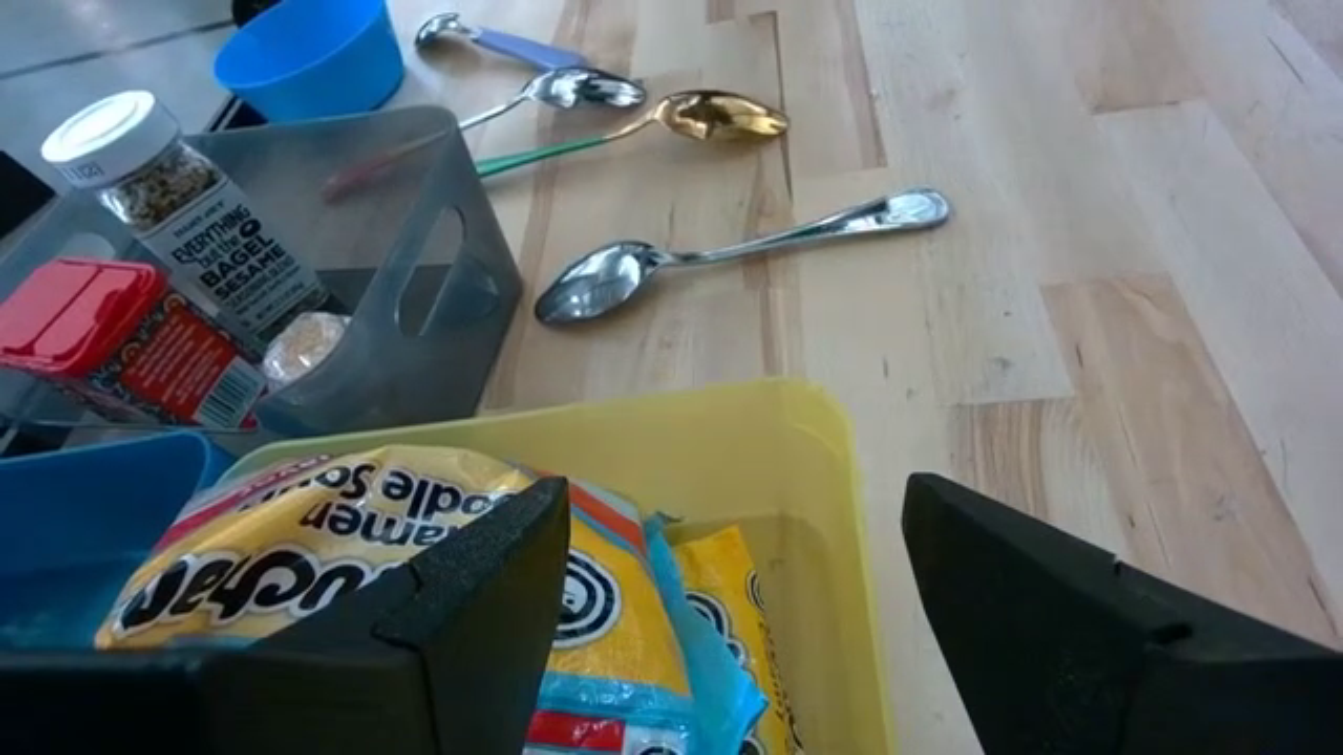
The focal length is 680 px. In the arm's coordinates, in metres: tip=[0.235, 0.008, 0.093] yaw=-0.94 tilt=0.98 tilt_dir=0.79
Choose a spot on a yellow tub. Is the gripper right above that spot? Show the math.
Yellow tub: pixel (725, 454)
Spot straight below the gripper: (800, 659)
Error right in the image ≈ -0.014 m
Error up in the image ≈ 0.050 m
Image right, in the arm's axes = (cos(yaw), sin(yaw)) = (cos(-0.94), sin(-0.94)) = (0.590, -0.808)
Image up, in the arm's axes = (-sin(yaw), cos(yaw)) = (0.808, 0.590)
Move = error right × image right + error up × image up = -0.014 × (0.590, -0.808) + 0.050 × (0.808, 0.590) = (0.032, 0.041) m
New position = tip + move = (0.235, 0.008) + (0.032, 0.041) = (0.267, 0.049) m
Distance to move = √(0.032² + 0.041²) = 0.052 m
Lined up (within 0.02 m)? 0.052 ≥ 0.02, so no
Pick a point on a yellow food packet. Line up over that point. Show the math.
Yellow food packet: pixel (720, 577)
Spot straight below the gripper: (800, 659)
Error right in the image ≈ -0.018 m
Error up in the image ≈ 0.016 m
Image right, in the arm's axes = (cos(yaw), sin(yaw)) = (cos(-0.94), sin(-0.94)) = (0.590, -0.808)
Image up, in the arm's axes = (-sin(yaw), cos(yaw)) = (0.808, 0.590)
Move = error right × image right + error up × image up = -0.018 × (0.590, -0.808) + 0.016 × (0.808, 0.590) = (0.002, 0.024) m
New position = tip + move = (0.235, 0.008) + (0.002, 0.024) = (0.237, 0.032) m
Distance to move = √(0.002² + 0.024²) = 0.024 m
Lined up already (within 0.02 m)? 0.024 ≥ 0.02, so no
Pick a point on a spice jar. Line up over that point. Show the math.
Spice jar: pixel (118, 154)
Spot straight below the gripper: (800, 659)
Error right in the image ≈ -0.215 m
Error up in the image ≈ 0.156 m
Image right, in the arm's axes = (cos(yaw), sin(yaw)) = (cos(-0.94), sin(-0.94)) = (0.590, -0.808)
Image up, in the arm's axes = (-sin(yaw), cos(yaw)) = (0.808, 0.590)
Move = error right × image right + error up × image up = -0.215 × (0.590, -0.808) + 0.156 × (0.808, 0.590) = (-0.001, 0.266) m
New position = tip + move = (0.235, 0.008) + (-0.001, 0.266) = (0.234, 0.274) m
Distance to move = √((-0.001)² + 0.266²) = 0.266 m
Lined up already (within 0.02 m)? 0.266 ≥ 0.02, so no
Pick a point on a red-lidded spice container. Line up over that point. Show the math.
Red-lidded spice container: pixel (105, 332)
Spot straight below the gripper: (800, 659)
Error right in the image ≈ -0.217 m
Error up in the image ≈ 0.098 m
Image right, in the arm's axes = (cos(yaw), sin(yaw)) = (cos(-0.94), sin(-0.94)) = (0.590, -0.808)
Image up, in the arm's axes = (-sin(yaw), cos(yaw)) = (0.808, 0.590)
Move = error right × image right + error up × image up = -0.217 × (0.590, -0.808) + 0.098 × (0.808, 0.590) = (-0.049, 0.233) m
New position = tip + move = (0.235, 0.008) + (-0.049, 0.233) = (0.186, 0.241) m
Distance to move = √((-0.049)² + 0.233²) = 0.238 m
Lined up already (within 0.02 m)? 0.238 ≥ 0.02, so no
